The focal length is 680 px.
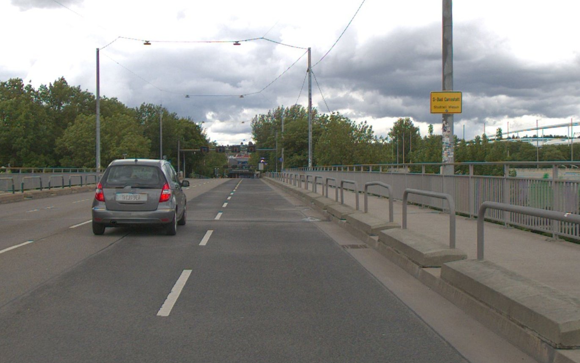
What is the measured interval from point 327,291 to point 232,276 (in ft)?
5.18

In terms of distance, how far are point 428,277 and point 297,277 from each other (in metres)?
1.73

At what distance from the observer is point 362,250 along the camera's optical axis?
12158 millimetres

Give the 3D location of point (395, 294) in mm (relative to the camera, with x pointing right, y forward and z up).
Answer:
(1237, 8084, -1263)

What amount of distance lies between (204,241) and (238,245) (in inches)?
38.5

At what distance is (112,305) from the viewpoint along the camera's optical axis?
283 inches

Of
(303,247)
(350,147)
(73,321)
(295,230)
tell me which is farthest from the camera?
(350,147)

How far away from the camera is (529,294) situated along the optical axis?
6.31m

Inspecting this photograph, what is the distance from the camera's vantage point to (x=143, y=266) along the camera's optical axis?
32.5 feet

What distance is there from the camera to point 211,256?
11326 mm

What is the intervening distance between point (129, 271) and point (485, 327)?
5.03 m

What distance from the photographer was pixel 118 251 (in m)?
11.5

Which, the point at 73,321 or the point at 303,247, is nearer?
the point at 73,321

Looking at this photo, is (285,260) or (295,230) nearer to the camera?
(285,260)

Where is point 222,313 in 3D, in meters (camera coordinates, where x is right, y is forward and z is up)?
(-0.68, 6.99, -1.27)

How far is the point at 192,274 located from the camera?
9.40 metres

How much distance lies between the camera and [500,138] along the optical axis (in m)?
62.7

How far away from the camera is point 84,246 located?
1215 centimetres

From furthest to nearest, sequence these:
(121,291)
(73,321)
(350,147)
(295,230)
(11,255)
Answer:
(350,147)
(295,230)
(11,255)
(121,291)
(73,321)

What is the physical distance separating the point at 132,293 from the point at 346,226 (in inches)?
371

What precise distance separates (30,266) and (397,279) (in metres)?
5.16

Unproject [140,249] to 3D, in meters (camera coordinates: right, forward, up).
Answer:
(-2.57, 11.78, -1.12)

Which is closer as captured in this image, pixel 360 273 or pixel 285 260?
pixel 360 273
